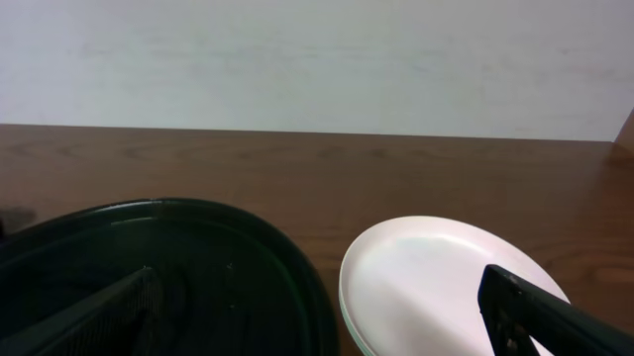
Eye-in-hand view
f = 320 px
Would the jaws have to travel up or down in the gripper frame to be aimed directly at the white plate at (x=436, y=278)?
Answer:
It's down in the gripper's frame.
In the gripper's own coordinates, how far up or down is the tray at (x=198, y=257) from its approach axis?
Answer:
Go 5.6in down.
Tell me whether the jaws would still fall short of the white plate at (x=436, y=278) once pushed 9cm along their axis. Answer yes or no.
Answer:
Yes.
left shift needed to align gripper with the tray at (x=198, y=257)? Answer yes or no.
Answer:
Yes.
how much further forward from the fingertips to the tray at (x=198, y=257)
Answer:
Still 7.6in.
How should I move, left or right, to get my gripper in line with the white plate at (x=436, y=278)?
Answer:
Right, no doubt.
